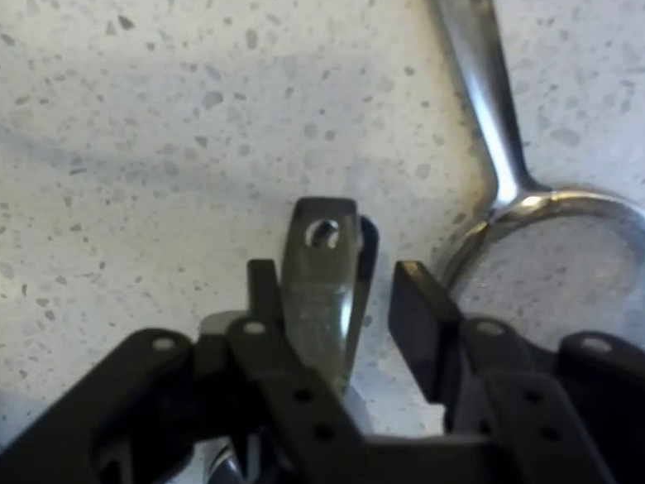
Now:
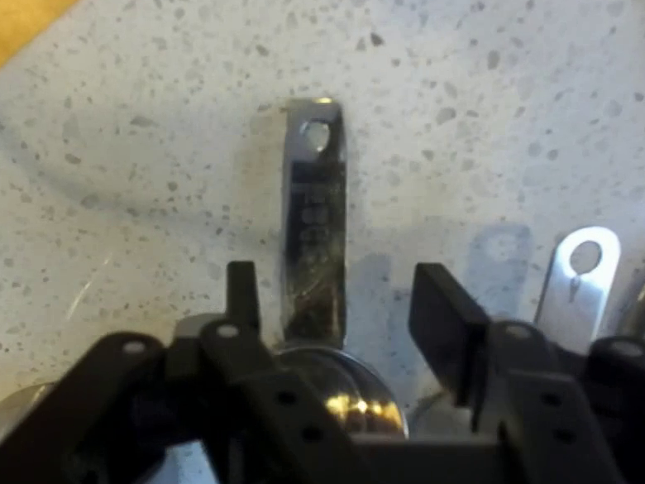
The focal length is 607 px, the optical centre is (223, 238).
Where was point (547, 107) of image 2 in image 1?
[317, 87]
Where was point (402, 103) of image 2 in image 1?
[165, 88]
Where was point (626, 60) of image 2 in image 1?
[390, 33]
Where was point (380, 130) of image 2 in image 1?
[148, 118]
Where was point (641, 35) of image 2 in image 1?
[402, 6]
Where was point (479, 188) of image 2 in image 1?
[260, 173]
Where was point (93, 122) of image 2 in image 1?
out of view
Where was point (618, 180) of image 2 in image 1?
[401, 159]
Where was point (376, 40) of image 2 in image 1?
[126, 24]
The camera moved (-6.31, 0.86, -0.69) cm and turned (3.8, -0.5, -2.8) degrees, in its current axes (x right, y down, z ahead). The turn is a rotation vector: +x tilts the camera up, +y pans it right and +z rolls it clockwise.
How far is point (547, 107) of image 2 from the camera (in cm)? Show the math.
Match in image 1: (317, 87)
Lens distortion: small
Without the rotation = (317, 87) rotated by (-3.8, 0.5, 2.8) degrees = (327, 134)
Disparity in x = 327 - 547 = -220 px
Pixels from centre = 327 - 223 = 104 px
Depth = (focal length * move right - pixels from centre * move ahead) / disparity = (607 * (-6.31) - 104 * (-0.69)) / (-220) = (-3830.17 - (-71.76)) / (-220) = -3758.41 / (-220) = 17.1 cm
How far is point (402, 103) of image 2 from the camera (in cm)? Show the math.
Match in image 1: (165, 88)
Lens distortion: small
Without the rotation = (165, 88) rotated by (-3.8, 0.5, 2.8) degrees = (177, 128)
Disparity in x = 177 - 402 = -225 px
Pixels from centre = 177 - 223 = -46 px
Depth = (focal length * move right - pixels from centre * move ahead) / disparity = (607 * (-6.31) - (-46) * (-0.69)) / (-225) = (-3830.17 - 31.74) / (-225) = -3861.91 / (-225) = 17.2 cm
